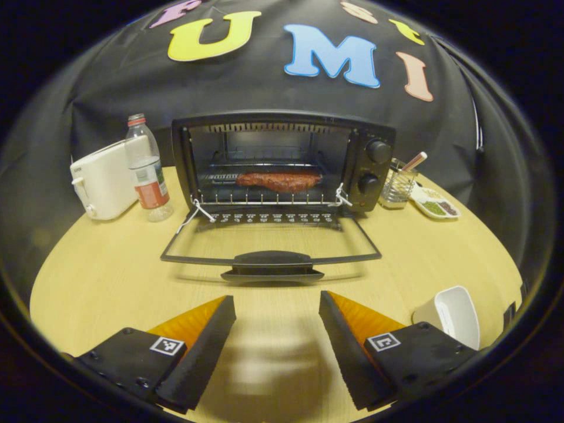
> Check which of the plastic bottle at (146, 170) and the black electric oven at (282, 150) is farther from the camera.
The black electric oven.
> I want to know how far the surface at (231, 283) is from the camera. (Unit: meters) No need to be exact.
Around 0.22 m.
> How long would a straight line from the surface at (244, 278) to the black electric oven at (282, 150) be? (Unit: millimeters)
Around 448 mm.
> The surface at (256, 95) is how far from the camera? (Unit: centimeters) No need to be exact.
Around 49 cm.
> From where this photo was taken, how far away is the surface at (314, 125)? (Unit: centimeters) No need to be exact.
Around 25 cm.
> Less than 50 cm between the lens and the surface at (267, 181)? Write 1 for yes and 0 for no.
1
